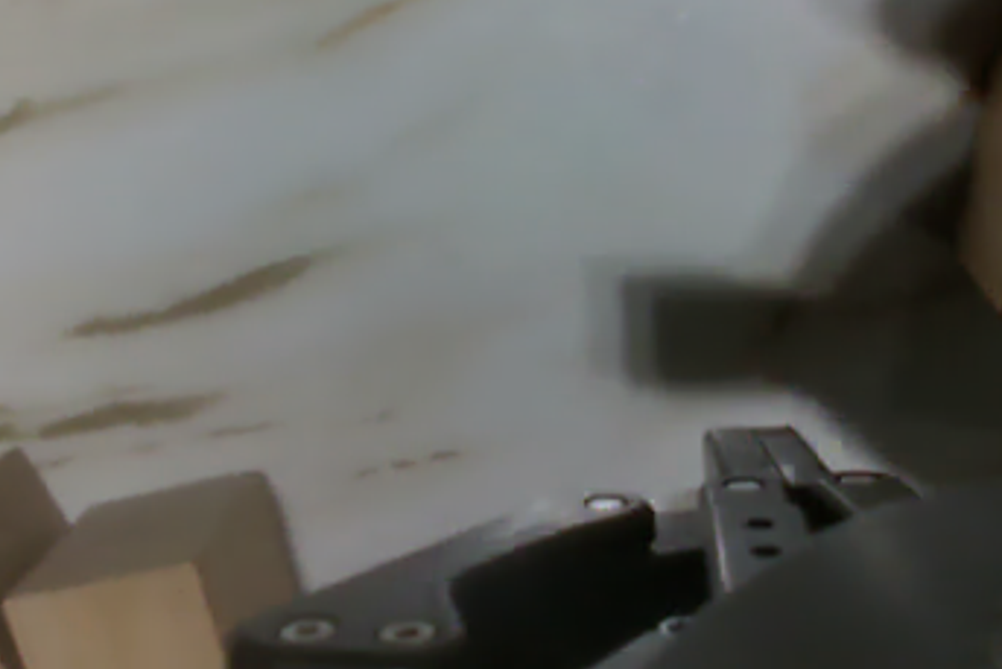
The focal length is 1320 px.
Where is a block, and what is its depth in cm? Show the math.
Position in the image: (167, 568)
Edges: (9, 622), (290, 558)
Span in pixels = √((290 − 9)² + (622 − 558)²) = 288 px
Physical span ≈ 6.9 cm
Depth = focal length × physical span ÷ span in pixels = 1320 × 6.9 ÷ 288 = 31.6 cm
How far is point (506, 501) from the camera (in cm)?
34.2
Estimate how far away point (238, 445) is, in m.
0.35
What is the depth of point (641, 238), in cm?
32.3
